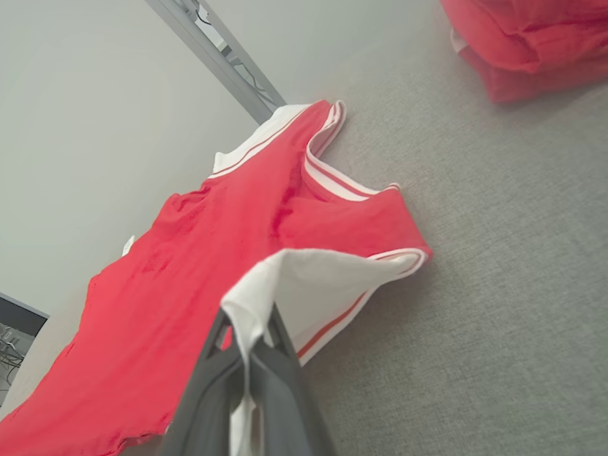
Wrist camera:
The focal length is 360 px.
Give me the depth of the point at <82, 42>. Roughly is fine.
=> 62 cm
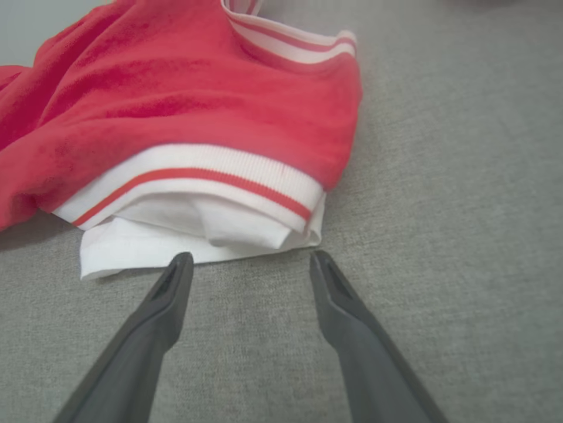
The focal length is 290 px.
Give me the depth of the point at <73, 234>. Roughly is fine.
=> 15 cm
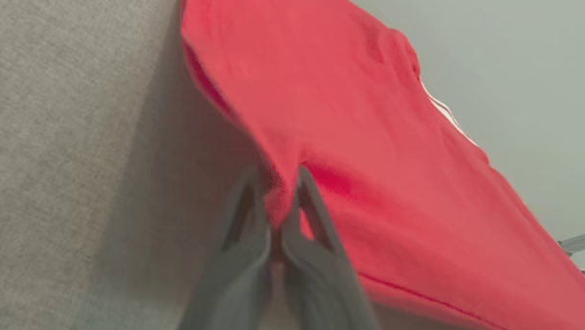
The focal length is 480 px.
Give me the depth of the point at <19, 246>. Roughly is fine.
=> 13 cm
